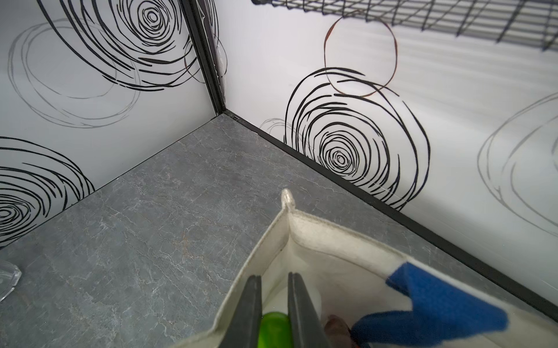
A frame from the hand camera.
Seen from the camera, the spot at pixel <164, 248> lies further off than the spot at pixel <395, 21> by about 0.110 meters.
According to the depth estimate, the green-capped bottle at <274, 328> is 0.063 meters from the camera.
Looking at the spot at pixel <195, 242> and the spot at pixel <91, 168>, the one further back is the spot at pixel <91, 168>.
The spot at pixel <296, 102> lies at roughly 0.442 meters from the camera.
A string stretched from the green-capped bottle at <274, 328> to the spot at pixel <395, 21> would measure 0.330 meters.
